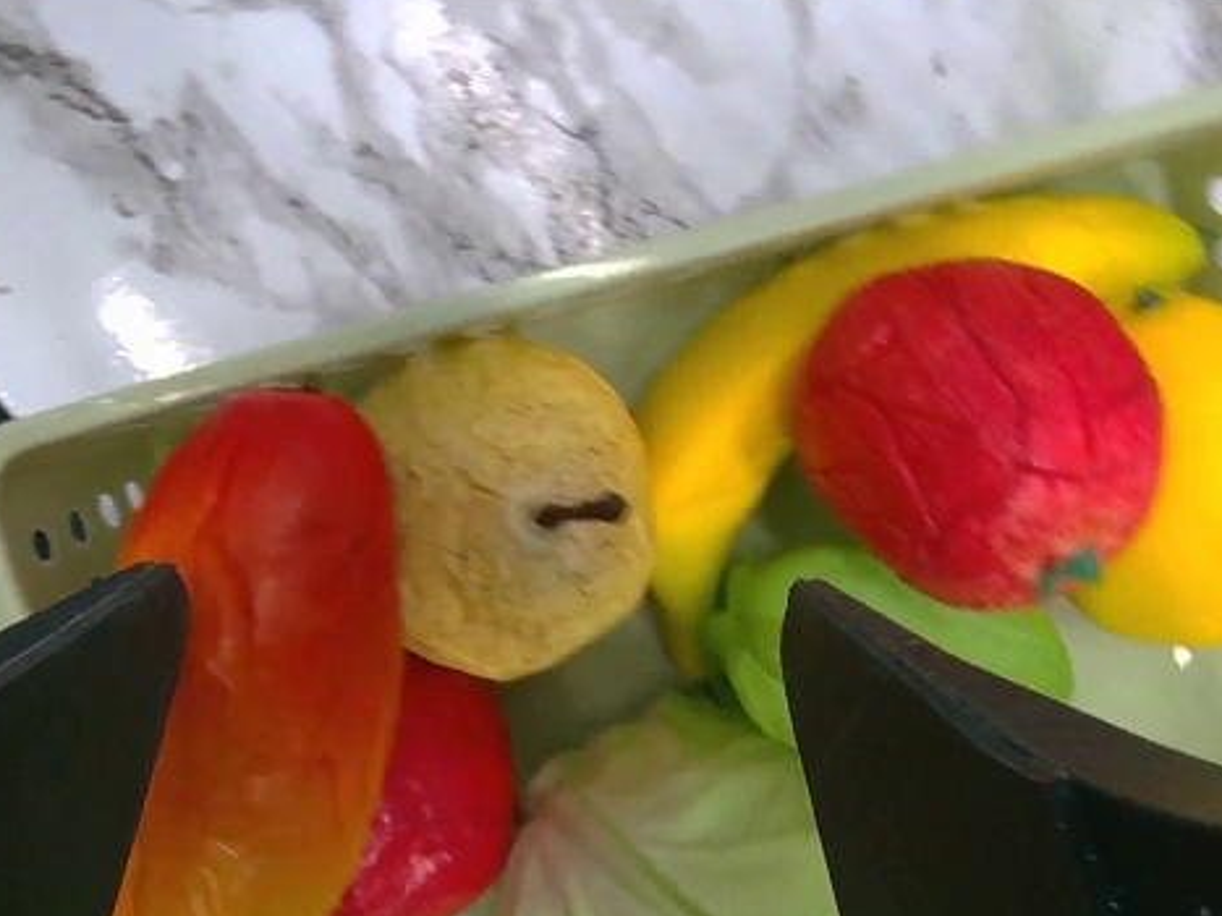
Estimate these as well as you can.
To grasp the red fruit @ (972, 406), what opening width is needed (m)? The red fruit @ (972, 406): about 0.067 metres.
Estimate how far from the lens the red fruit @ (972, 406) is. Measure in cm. Roughly 17.8 centimetres.
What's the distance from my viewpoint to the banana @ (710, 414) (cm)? The depth is 23.0 centimetres.
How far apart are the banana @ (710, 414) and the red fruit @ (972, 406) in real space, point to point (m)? Around 0.063 metres.
